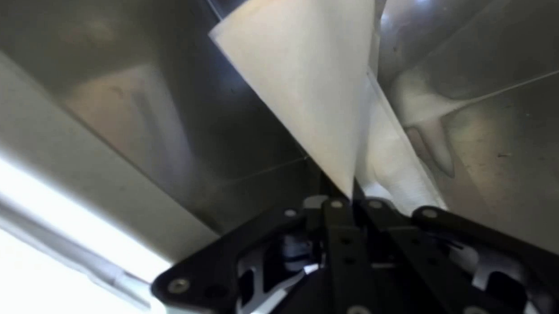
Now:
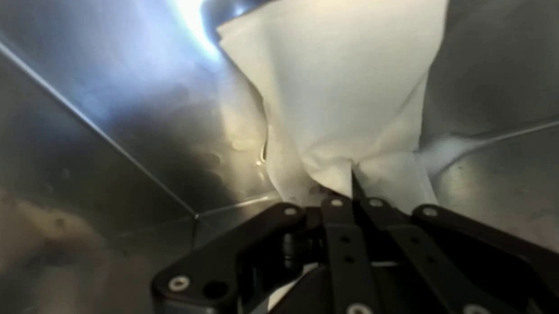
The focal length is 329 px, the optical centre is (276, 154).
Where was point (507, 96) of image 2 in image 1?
[511, 57]
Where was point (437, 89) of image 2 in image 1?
[466, 55]
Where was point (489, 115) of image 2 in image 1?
[502, 71]
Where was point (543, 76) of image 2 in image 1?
[532, 42]
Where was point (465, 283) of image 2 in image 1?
on the gripper
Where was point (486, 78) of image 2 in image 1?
[496, 46]
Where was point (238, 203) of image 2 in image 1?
hidden
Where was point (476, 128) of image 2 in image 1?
[494, 81]
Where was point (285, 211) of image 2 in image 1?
on the gripper
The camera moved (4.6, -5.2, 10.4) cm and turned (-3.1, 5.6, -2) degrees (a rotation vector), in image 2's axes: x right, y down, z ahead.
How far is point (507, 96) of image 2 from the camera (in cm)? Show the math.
Match in image 1: (511, 57)
Lens distortion: small
Corrected for the turn = (511, 57) rotated by (3.1, -5.6, 2) degrees = (472, 51)
Disparity in y = 51 - 96 = -45 px
Pixels from centre = 51 - 154 = -103 px
Depth = (focal length · move down - pixels from centre · move ahead) / disparity = (329 · (-5.2) - (-103) · 10.4) / (-45) = (-1710.8 - (-1071.2)) / (-45) = -639.6 / (-45) = 14.2 cm
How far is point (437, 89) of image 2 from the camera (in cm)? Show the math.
Match in image 1: (466, 55)
Lens distortion: small
Corrected for the turn = (466, 55) rotated by (3.1, -5.6, 2) degrees = (431, 47)
Disparity in y = 47 - 89 = -42 px
Pixels from centre = 47 - 154 = -107 px
Depth = (focal length · move down - pixels from centre · move ahead) / disparity = (329 · (-5.2) - (-107) · 10.4) / (-42) = (-1710.8 - (-1112.8)) / (-42) = -598 / (-42) = 14.2 cm
